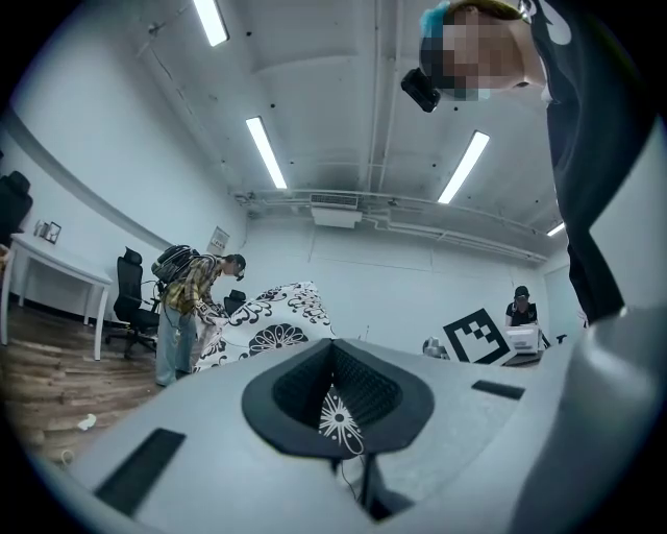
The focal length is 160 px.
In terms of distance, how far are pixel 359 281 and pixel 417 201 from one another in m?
2.08

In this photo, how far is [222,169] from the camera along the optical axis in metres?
2.39

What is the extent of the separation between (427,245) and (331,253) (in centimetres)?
216.5

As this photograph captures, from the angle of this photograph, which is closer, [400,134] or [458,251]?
[400,134]

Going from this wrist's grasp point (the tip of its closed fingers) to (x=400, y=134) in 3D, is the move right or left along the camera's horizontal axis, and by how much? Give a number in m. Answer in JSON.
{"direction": "right", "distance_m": 1.054}

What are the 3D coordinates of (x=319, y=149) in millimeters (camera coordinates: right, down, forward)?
(-217, -1920, 2305)

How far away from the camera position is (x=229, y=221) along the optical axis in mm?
3077

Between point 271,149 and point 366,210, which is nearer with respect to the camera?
point 271,149

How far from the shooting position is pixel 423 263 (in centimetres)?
308.5

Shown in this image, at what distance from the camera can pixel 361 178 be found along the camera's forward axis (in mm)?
2696

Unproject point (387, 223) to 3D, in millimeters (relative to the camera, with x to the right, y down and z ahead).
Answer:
(1115, -811, 3047)

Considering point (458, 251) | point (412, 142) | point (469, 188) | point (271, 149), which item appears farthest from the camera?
point (458, 251)

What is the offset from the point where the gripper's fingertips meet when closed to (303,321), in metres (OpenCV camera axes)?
(-0.057, 0.047, 0.148)

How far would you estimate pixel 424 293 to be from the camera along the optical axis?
288.1 cm

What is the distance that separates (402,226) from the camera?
2791mm

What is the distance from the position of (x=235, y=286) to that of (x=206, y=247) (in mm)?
1118

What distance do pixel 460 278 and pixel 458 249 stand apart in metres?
0.71

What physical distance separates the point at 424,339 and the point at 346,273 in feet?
6.66

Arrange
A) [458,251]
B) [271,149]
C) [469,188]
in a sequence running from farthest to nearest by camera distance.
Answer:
[458,251] > [469,188] > [271,149]

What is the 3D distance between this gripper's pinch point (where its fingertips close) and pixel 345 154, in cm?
293.6

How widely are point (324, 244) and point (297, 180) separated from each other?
1473 mm

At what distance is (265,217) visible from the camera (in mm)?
3777

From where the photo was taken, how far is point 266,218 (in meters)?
3.79

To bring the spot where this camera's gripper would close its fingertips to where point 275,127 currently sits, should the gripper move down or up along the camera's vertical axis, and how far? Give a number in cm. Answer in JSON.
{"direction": "up", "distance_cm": 218.8}

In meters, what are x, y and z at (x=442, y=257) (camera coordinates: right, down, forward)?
(2.450, -0.143, 3.083)

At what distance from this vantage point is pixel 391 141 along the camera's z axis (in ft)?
6.78

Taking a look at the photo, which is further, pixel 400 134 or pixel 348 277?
pixel 348 277
